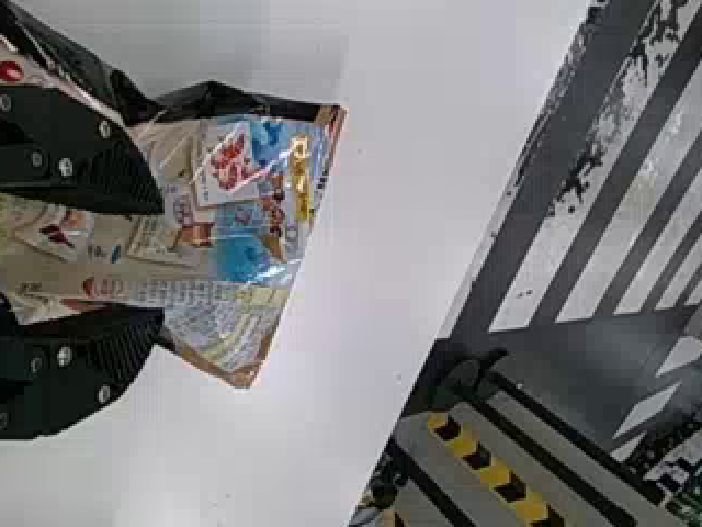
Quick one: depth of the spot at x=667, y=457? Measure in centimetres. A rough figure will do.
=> 826 centimetres
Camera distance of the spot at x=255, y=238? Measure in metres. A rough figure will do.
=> 0.24 metres
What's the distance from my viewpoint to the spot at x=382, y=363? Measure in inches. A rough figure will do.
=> 19 inches
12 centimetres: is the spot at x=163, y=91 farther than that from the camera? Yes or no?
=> yes
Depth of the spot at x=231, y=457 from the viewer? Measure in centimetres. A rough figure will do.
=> 41 centimetres
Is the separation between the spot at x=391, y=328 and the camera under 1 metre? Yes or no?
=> yes
